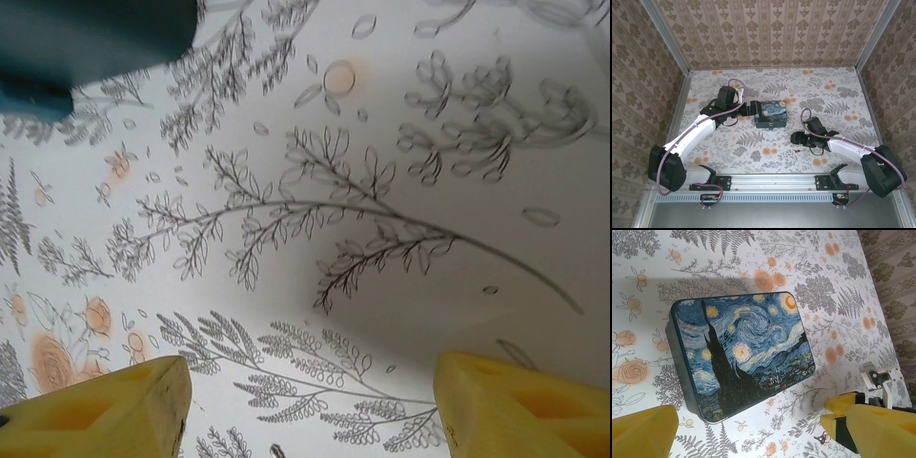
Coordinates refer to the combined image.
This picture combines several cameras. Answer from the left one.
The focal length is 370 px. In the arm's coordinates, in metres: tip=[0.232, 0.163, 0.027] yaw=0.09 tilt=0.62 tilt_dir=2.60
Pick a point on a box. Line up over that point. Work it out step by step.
Box: at (85, 32)
Where the gripper would land: (339, 347)
Error right in the picture ≈ -0.059 m
Error up in the picture ≈ 0.089 m
Picture right, in the arm's axes = (cos(yaw), sin(yaw)) = (cos(0.09), sin(0.09)) = (0.996, 0.090)
Picture up, in the arm's axes = (-sin(yaw), cos(yaw)) = (-0.090, 0.996)
Move = error right × picture right + error up × picture up = -0.059 × (0.996, 0.090) + 0.089 × (-0.090, 0.996) = (-0.067, 0.083) m
New position = tip + move = (0.232, 0.163) + (-0.067, 0.083) = (0.165, 0.246) m
Distance to move = √((-0.067)² + 0.083²) = 0.107 m
Lined up already (within 0.02 m)? 0.107 ≥ 0.02, so no
